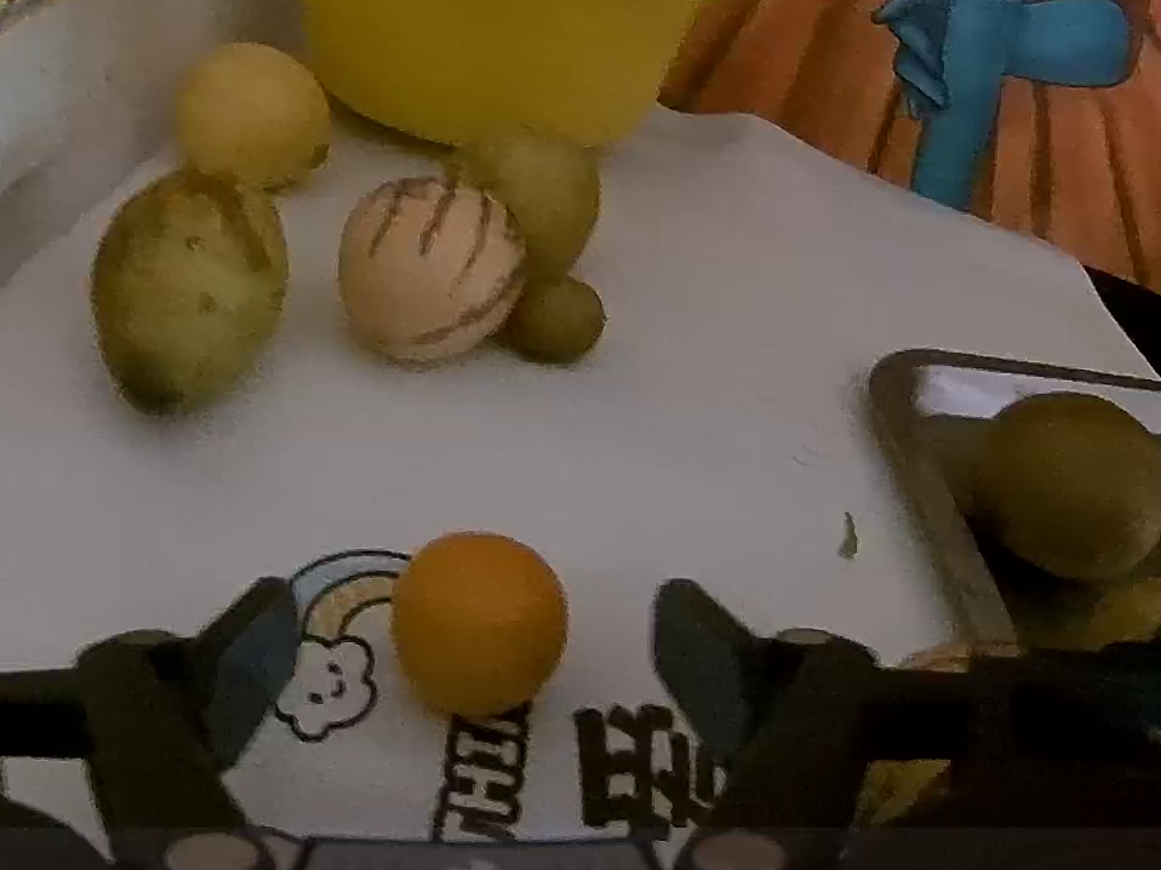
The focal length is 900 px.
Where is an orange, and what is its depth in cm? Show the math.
Position in the image: (476, 607)
Opposite edges: (392, 625), (566, 625)
Apparent size = 566 - 392 = 174 px
Physical size ~ 3.1 cm
Depth = focal length * physical size / apparent size = 900 * 3.1 / 174 = 16.0 cm
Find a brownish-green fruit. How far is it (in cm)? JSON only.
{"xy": [187, 279], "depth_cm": 20.2}
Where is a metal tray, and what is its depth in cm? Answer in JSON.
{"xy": [934, 405], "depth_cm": 28.3}
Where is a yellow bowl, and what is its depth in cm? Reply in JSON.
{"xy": [450, 50], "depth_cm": 33.1}
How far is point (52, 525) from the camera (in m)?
0.181
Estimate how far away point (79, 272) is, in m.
0.259
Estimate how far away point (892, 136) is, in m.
0.703
